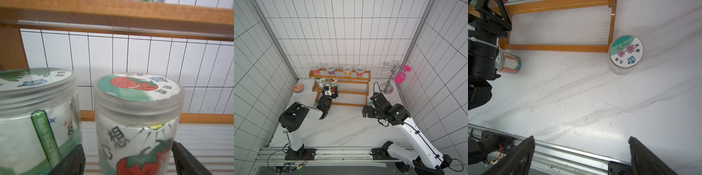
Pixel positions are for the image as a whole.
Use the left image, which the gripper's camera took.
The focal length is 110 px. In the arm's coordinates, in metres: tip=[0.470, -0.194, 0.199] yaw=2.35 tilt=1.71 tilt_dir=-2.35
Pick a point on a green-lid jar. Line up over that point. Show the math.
Green-lid jar: at (17, 93)
Where the gripper would land: (126, 147)
Offset right in the image ≈ -0.077 m
Offset up in the image ≈ -0.007 m, after correcting for the viewing angle (in raw pixels, the point is above the landing spot)
Image right, in the arm's axes = (cos(yaw), sin(yaw)) = (cos(2.35), sin(2.35)) = (-0.703, 0.711)
Image up, in the arm's axes = (-sin(yaw), cos(yaw)) = (-0.711, -0.703)
Move = offset right * image right + offset up * image up = -0.077 * (-0.703, 0.711) + (-0.007) * (-0.711, -0.703) = (0.059, -0.050) m
Goal = tip + move = (0.470, -0.194) + (0.059, -0.050) = (0.529, -0.244) m
Length of the move = sqrt(0.059^2 + (-0.050)^2) = 0.077 m
Lined up before the move (within 0.02 m)? 0.077 >= 0.02, so no
